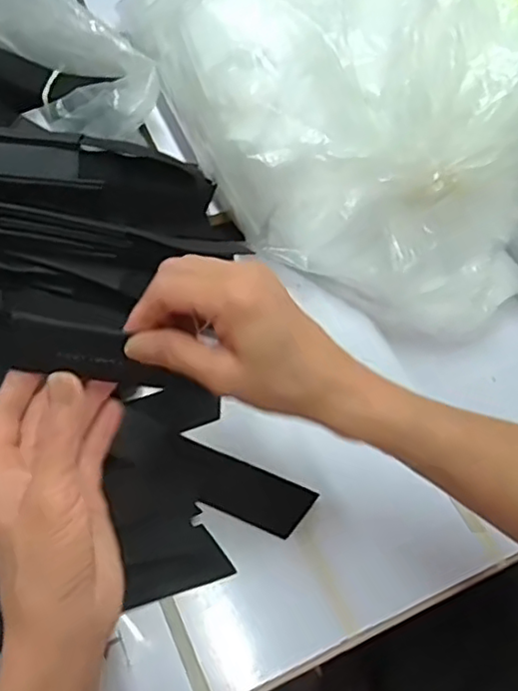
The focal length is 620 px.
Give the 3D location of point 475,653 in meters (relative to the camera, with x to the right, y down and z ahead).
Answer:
(0.157, 0.225, 0.505)

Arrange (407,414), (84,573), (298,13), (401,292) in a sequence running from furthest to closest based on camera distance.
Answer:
(401,292) → (298,13) → (407,414) → (84,573)

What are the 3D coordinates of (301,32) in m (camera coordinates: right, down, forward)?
(0.033, -0.250, 0.480)

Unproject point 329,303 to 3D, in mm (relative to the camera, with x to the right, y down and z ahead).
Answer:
(61, -40, 564)

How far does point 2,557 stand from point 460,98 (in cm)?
44.9

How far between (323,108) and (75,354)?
30.9 cm

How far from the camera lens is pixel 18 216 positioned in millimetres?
463

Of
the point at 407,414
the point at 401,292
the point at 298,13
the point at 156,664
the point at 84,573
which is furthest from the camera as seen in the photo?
the point at 401,292

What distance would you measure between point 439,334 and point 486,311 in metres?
0.04

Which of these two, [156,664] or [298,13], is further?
[298,13]

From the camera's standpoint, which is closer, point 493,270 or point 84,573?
point 84,573

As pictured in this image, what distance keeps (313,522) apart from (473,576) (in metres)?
0.11

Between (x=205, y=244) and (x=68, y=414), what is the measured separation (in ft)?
0.88

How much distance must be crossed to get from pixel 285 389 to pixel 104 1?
703 millimetres

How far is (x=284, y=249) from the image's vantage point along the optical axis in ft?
1.78

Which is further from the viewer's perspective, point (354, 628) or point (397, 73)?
point (397, 73)

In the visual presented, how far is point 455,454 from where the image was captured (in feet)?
1.08

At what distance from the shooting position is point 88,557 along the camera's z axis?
0.918 ft

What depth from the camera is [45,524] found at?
269mm

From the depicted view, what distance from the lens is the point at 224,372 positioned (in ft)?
1.01

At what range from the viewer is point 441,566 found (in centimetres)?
46.0

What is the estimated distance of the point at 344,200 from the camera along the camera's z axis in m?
0.52

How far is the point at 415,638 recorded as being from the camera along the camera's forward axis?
0.51 meters
